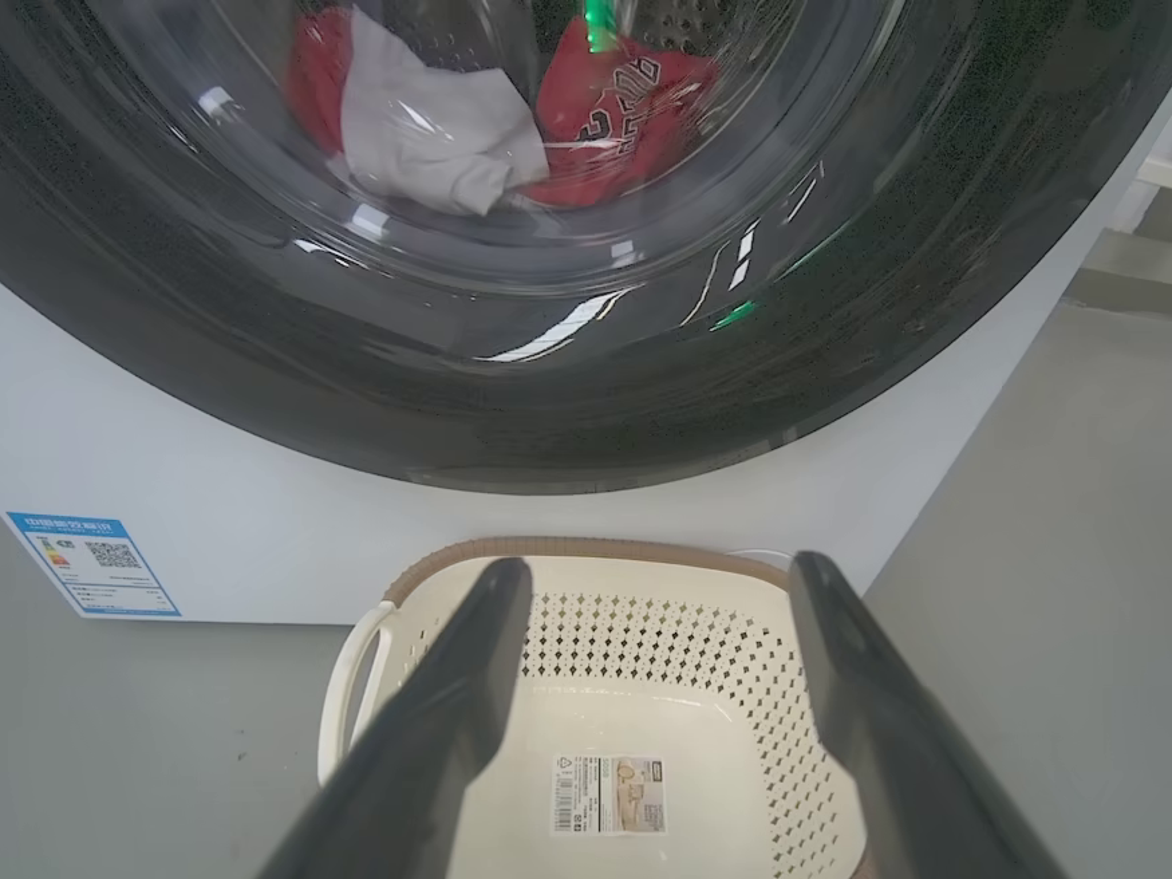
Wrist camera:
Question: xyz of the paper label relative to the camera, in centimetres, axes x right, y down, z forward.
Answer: -3.9, 19.7, 48.2

